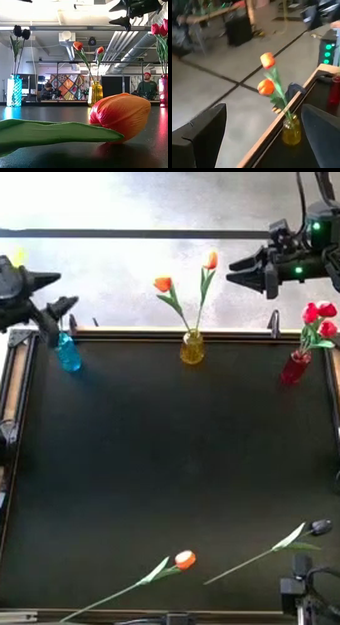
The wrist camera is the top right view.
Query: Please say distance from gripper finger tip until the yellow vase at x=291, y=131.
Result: 43.8 centimeters.
